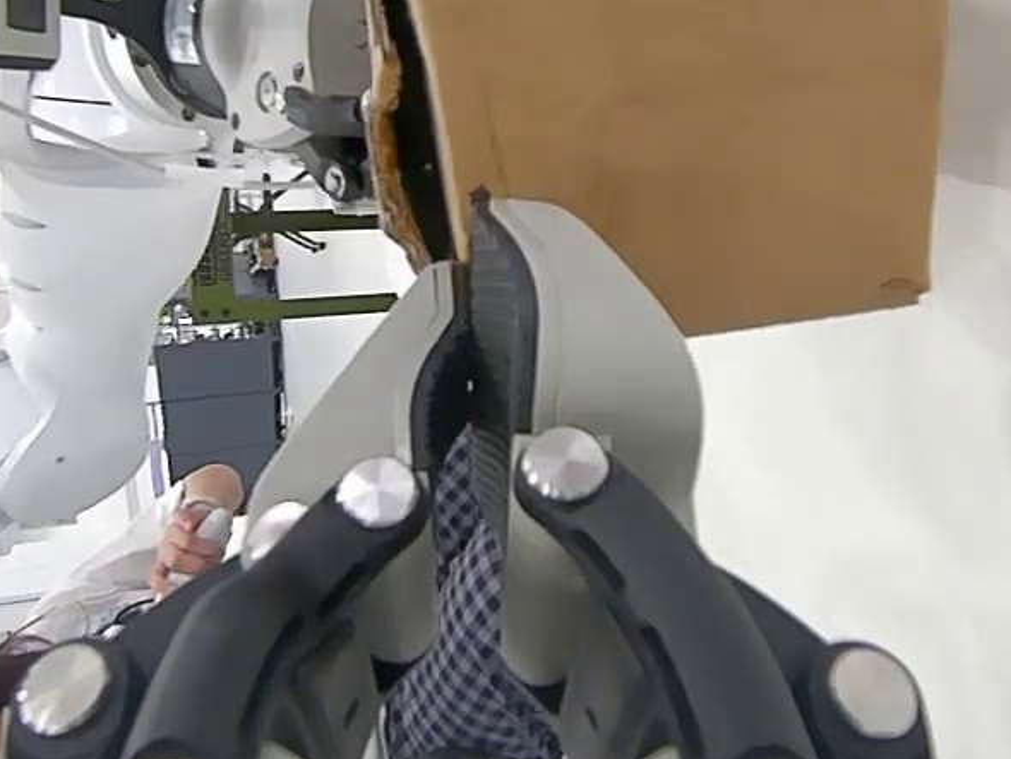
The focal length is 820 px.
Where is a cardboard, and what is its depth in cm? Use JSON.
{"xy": [660, 0], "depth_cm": 12.5}
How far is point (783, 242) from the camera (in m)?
0.138
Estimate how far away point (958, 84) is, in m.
0.165
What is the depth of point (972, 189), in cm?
16.4
